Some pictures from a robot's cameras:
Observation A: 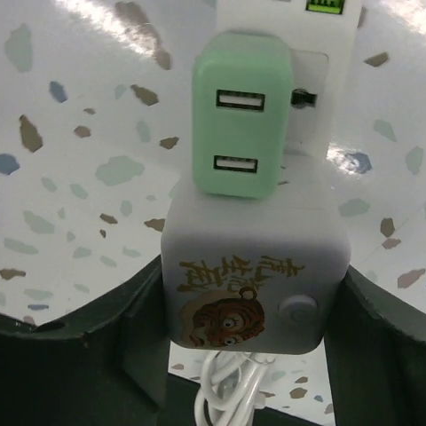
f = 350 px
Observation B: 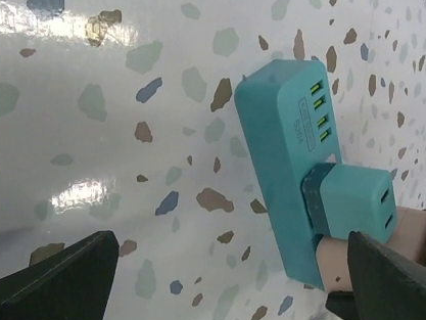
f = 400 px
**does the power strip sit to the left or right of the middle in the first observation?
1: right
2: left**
1

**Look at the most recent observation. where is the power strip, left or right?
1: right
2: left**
1

